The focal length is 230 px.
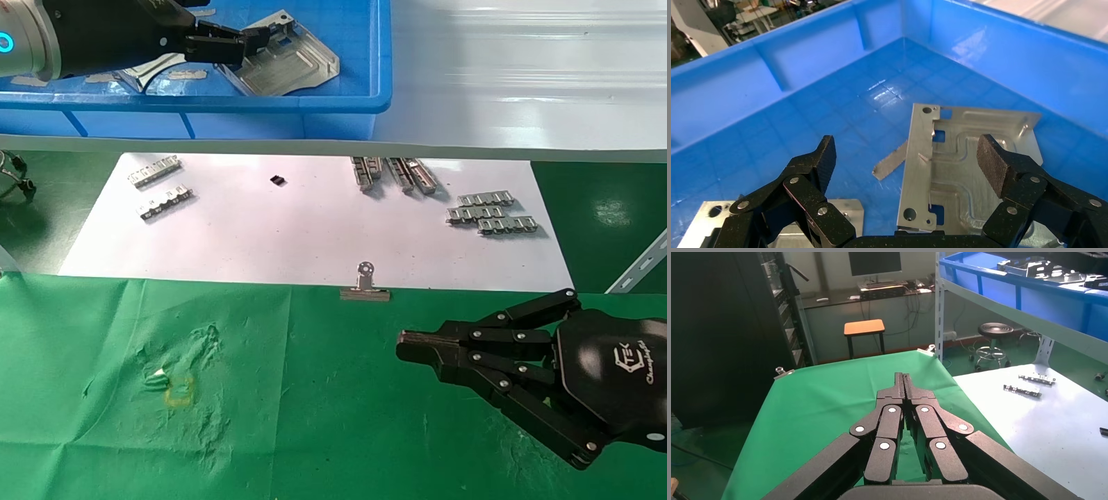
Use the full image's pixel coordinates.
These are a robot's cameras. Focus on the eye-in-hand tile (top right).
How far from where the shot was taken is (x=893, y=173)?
0.253 meters

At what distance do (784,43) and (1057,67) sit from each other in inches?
14.05

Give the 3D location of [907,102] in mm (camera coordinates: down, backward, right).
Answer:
(-35, -328, 26)

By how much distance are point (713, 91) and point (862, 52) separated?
9.31 inches

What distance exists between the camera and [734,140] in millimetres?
308

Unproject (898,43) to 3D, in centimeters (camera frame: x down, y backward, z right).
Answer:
(-16.2, -44.0, 1.7)

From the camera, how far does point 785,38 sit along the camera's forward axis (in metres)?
0.312

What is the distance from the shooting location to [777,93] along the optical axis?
350mm

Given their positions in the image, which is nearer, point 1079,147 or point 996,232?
point 996,232

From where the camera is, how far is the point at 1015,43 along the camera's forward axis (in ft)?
0.952

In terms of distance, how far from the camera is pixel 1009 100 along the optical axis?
1.032ft

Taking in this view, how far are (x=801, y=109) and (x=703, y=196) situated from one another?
15.7 cm

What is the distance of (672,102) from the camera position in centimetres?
27.3

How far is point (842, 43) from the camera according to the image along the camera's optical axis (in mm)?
378

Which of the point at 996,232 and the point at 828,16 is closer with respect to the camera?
the point at 996,232

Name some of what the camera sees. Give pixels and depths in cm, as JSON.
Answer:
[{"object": "slim strip", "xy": [890, 161], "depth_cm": 26.2}]

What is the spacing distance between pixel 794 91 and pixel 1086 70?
39.4 cm

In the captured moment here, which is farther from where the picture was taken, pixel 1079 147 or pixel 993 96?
pixel 993 96
